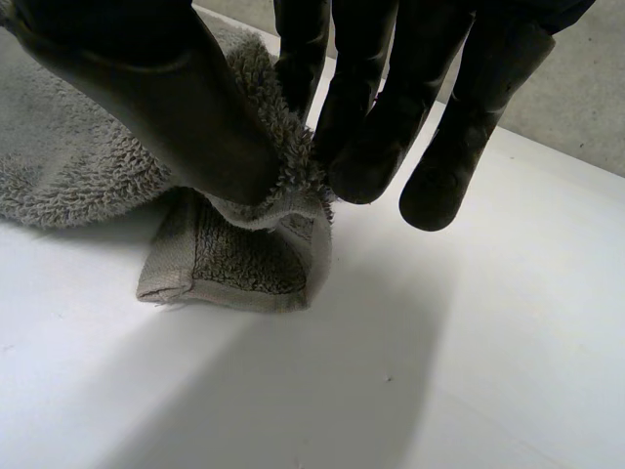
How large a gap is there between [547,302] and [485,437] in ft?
0.339

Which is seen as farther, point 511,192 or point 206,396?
point 511,192

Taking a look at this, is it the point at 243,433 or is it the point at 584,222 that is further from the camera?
the point at 584,222

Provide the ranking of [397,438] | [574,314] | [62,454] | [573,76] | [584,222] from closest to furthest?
[62,454] < [397,438] < [574,314] < [584,222] < [573,76]

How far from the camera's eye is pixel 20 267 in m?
0.133

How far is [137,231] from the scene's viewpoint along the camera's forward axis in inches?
6.23

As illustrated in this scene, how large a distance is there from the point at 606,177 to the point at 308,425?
1.781ft

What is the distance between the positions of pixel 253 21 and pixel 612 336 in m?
0.725

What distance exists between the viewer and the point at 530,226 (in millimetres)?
276

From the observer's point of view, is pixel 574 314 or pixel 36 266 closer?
pixel 36 266

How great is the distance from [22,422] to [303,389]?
0.077m

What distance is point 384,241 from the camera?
209mm

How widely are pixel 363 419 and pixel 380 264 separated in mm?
83

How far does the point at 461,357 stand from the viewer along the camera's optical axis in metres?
0.155

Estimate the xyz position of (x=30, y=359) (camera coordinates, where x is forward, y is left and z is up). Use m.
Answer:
(0.110, 0.080, -0.037)

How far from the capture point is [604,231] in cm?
31.5

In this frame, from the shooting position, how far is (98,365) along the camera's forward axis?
113 millimetres

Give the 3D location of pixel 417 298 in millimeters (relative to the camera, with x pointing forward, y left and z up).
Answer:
(177, -50, -31)

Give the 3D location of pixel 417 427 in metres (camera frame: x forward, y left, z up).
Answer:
(0.125, -0.036, -0.064)

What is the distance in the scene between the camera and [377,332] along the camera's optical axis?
0.504 feet

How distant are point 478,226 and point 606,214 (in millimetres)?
193

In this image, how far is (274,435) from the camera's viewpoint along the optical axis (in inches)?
4.38

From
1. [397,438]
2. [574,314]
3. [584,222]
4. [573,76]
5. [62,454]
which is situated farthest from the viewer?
[573,76]
